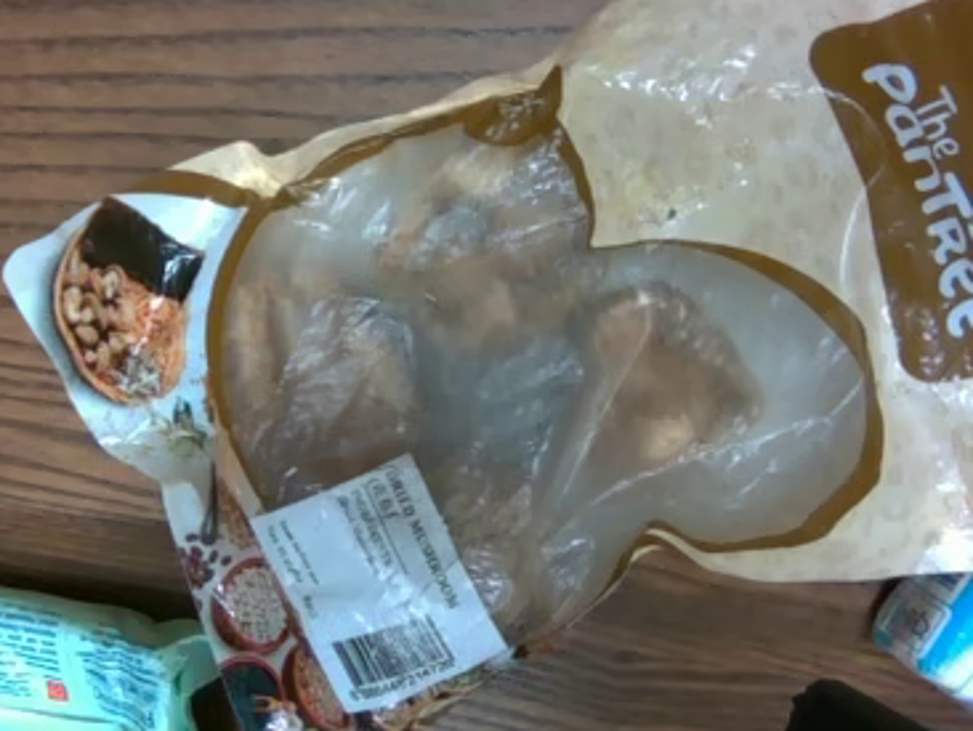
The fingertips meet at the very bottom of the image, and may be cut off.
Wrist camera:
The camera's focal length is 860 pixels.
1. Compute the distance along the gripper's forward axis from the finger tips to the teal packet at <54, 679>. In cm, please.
8.8cm.
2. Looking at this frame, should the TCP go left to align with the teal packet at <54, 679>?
Yes.
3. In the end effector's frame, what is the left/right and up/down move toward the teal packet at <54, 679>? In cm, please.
Left 7.8cm; down 7.5cm.
